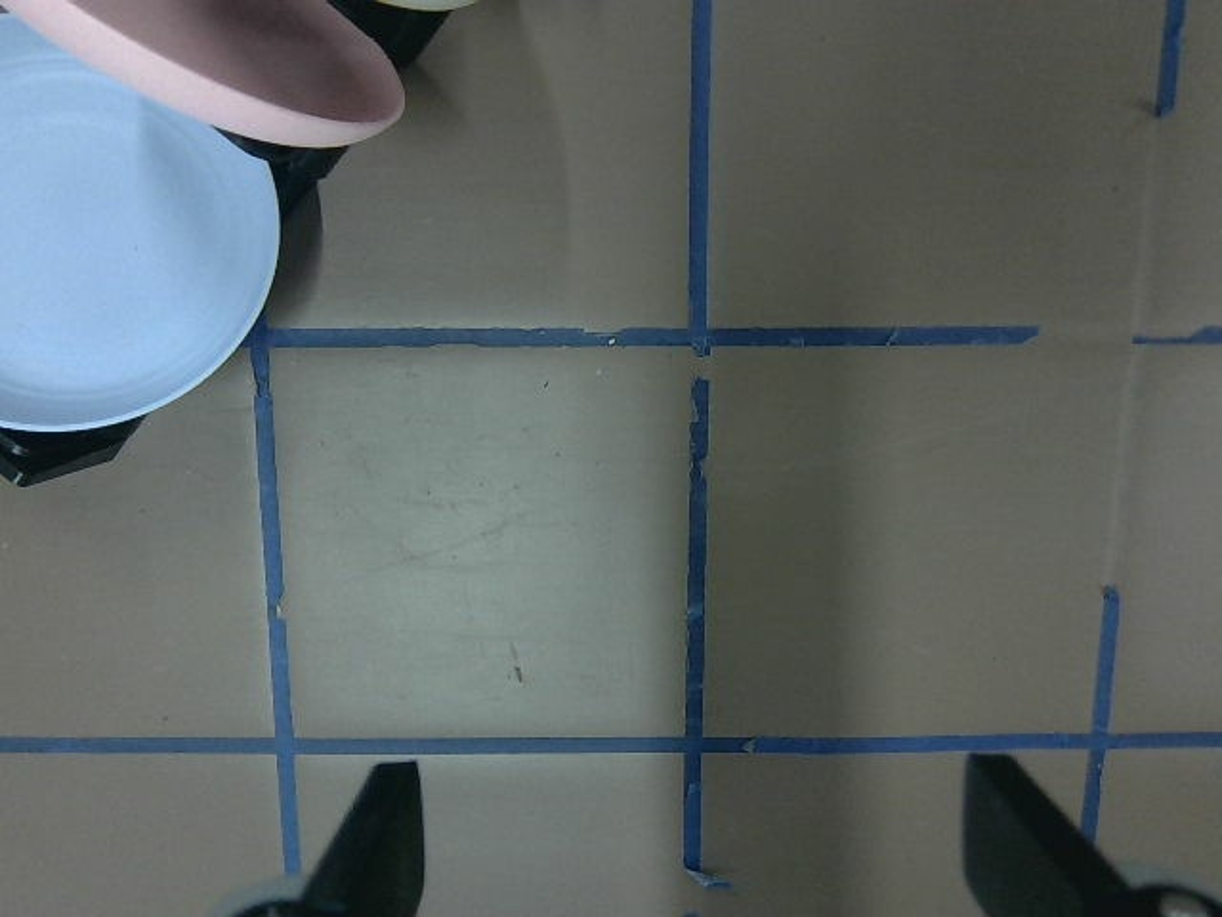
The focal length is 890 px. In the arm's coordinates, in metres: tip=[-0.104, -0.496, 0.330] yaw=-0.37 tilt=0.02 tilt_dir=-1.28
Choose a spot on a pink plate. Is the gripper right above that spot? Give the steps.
Pink plate: pixel (277, 71)
Where the gripper would land: (634, 485)
Gap right in the image ≈ -0.147 m
Gap up in the image ≈ 0.194 m
Image right, in the arm's axes = (cos(yaw), sin(yaw)) = (cos(-0.37), sin(-0.37)) = (0.932, -0.362)
Image up, in the arm's axes = (-sin(yaw), cos(yaw)) = (0.362, 0.932)
Move = gap right * image right + gap up * image up = -0.147 * (0.932, -0.362) + 0.194 * (0.362, 0.932) = (-0.067, 0.234) m
Goal = tip + move = (-0.104, -0.496) + (-0.067, 0.234) = (-0.171, -0.262) m
Distance to move = sqrt((-0.067)^2 + 0.234^2) = 0.243 m
Lined up (within 0.02 m)? 0.243 >= 0.02, so no
